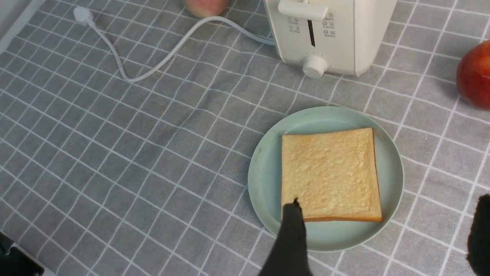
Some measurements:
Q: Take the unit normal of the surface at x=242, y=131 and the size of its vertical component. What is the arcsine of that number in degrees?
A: 90 deg.
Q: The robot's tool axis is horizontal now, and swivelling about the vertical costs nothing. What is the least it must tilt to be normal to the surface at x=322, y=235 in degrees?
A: 83 deg.
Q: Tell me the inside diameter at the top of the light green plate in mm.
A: 175 millimeters.
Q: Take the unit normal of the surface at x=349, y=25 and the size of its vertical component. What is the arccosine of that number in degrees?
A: 88 deg.
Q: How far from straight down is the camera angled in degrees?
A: 32 deg.
